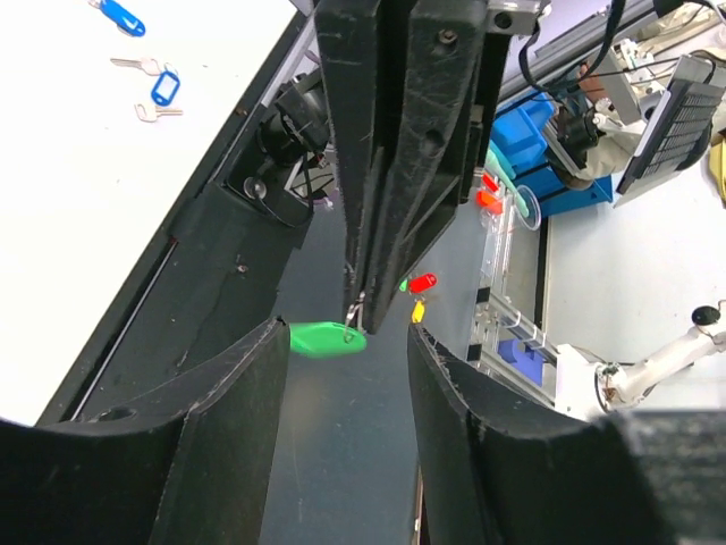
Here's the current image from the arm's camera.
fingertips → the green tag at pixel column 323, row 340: 1.4 inches.
